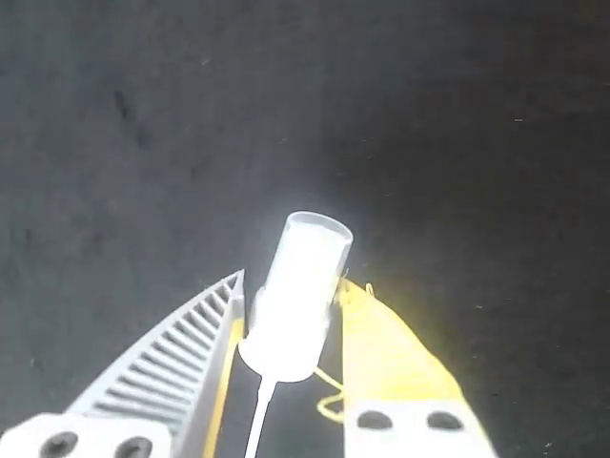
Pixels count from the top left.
In this picture, how far from the camera is the spot at pixel (317,52)? Reply in plain English.
It's about 145 millimeters away.
Report the depth value at the spot at pixel (523,197). Reply in plain English.
About 152 millimeters.
Quick one: depth of the spot at pixel (38,350)? Reply in plain English.
That's 187 millimeters.
What's the distance from my viewpoint to the spot at pixel (219,94)? Reply in plain English.
About 152 millimeters from the camera.
Determine whether the spot at pixel (446,75) is located at a distance greater than 220 millimeters from the camera.
No
How distant is the spot at pixel (378,14) from the spot at pixel (523,197)? Reply in plain English.
They're about 80 millimeters apart.
depth of the spot at pixel (85,107)
Reply in plain English.
It's 157 millimeters away.
